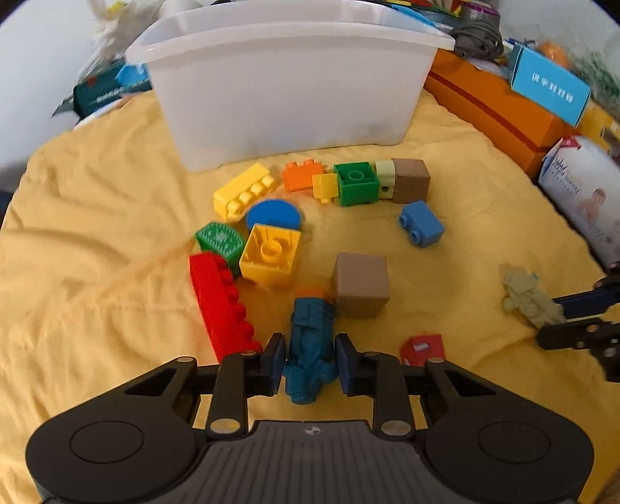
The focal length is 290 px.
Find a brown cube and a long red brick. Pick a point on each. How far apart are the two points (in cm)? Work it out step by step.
Brown cube: pixel (361, 285), depth ≈ 15.8 cm
Long red brick: pixel (221, 306), depth ≈ 15.1 cm
Gap across the image ≈ 7.7 cm
Depth gap = 15.8 - 15.1 = 0.7 cm
Distance = √(gap across the image² + depth gap²) = √(7.7² + 0.7²) = 7.7 cm
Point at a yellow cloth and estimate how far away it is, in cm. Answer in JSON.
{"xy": [97, 271], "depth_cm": 17.9}
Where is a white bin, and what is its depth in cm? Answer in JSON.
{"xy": [287, 85], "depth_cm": 19.3}
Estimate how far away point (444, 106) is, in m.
0.347
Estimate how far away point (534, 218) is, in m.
0.224
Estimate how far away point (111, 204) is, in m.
0.223
